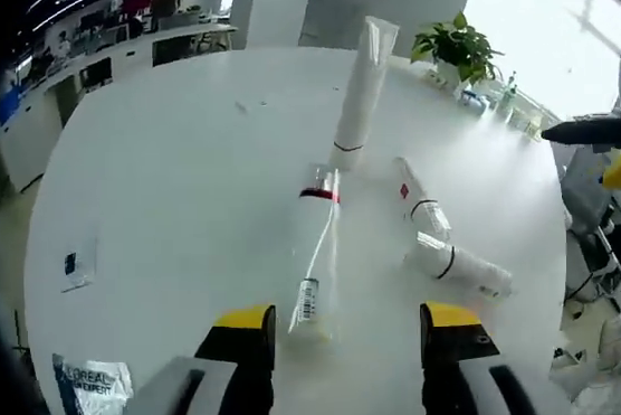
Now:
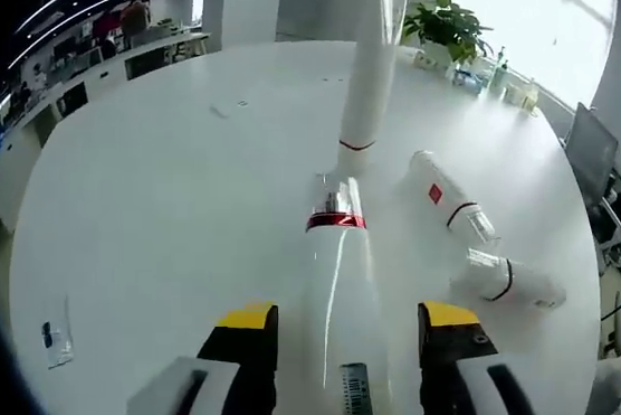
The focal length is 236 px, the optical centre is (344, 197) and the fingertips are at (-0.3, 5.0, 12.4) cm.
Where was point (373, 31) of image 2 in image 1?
[364, 59]
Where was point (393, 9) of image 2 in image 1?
[380, 46]
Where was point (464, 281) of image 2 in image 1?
[413, 259]
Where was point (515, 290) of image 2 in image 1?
[458, 273]
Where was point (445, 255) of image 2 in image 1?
[403, 240]
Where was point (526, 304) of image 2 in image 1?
[470, 289]
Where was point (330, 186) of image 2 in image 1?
[320, 175]
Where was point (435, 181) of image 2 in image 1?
[405, 181]
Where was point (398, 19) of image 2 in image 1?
[385, 54]
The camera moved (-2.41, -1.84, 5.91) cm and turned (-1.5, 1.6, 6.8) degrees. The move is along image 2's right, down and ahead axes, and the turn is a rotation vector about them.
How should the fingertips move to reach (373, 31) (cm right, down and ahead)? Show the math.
Same point in image 1: (364, 59)
Lens distortion: too large to triangulate
Estimated depth ≈ 13.6 cm
Right of the camera ≈ 2.1 cm
Down from the camera ≈ -11.7 cm
From the fingertips = (right, down, depth) − fingertips = (2.1, -11.7, 13.6) − (-0.3, 5.0, 12.4) = (2.4, -16.7, 1.2) cm
Between the fingers? no
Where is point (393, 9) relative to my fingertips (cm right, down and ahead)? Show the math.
Same point in image 1: (380, 46)
Lens distortion: too large to triangulate
Estimated depth ≈ 13.0 cm
Right of the camera ≈ 3.6 cm
Down from the camera ≈ -13.8 cm
From the fingertips = (right, down, depth) − fingertips = (3.6, -13.8, 13.0) − (-0.3, 5.0, 12.4) = (3.9, -18.8, 0.6) cm
Between the fingers? no
